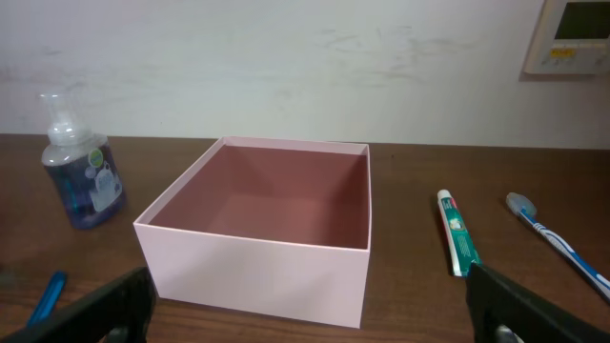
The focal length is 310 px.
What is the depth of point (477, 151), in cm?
58.8
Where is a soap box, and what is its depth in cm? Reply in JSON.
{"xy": [233, 241], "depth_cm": 23.4}
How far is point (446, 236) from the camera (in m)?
0.372
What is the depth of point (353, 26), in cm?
52.4
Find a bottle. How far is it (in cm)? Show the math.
Position in the image: (77, 156)
Opposite edges: (47, 93), (107, 218)
Size in pixels = √((107 − 47)² + (218 − 93)²) = 139 px
True size ≈ 16.4 cm
Distance from the camera = focal length × true size ÷ size in pixels = 310 × 16.4 ÷ 139 = 36.6 cm
